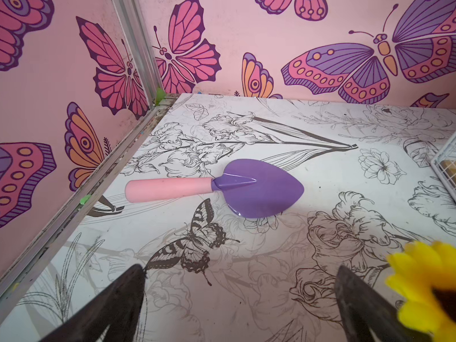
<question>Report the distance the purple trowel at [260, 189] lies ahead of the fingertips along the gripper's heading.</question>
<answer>~12.2 centimetres.</answer>
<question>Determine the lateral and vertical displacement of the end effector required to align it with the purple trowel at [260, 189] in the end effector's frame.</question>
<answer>Right: 2.3 centimetres; down: 3.3 centimetres.</answer>
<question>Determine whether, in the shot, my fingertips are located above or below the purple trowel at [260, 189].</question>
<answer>Below.</answer>
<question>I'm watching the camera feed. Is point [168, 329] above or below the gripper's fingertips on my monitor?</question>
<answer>Below.</answer>
